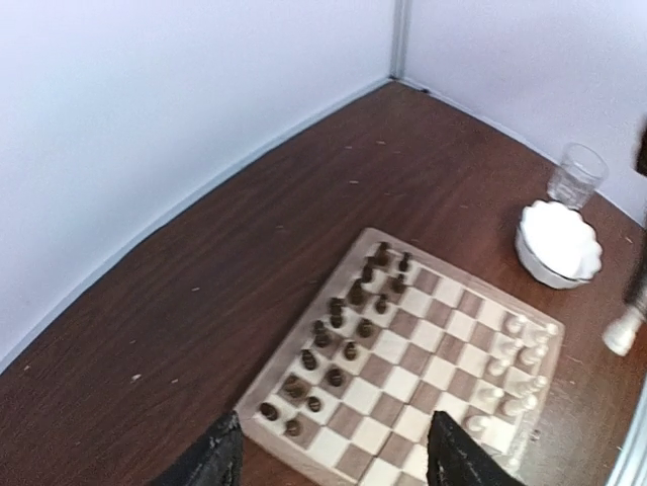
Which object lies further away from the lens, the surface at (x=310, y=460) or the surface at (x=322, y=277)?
It's the surface at (x=322, y=277).

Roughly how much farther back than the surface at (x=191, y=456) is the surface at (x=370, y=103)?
It's 586 millimeters farther away.

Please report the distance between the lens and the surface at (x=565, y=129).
Roughly 533 millimeters from the viewpoint.

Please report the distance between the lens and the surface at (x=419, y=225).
Around 470 millimeters.

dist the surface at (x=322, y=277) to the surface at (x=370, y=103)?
I get 415 millimeters.

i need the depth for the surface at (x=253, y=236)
Roughly 464 millimeters from the viewpoint.

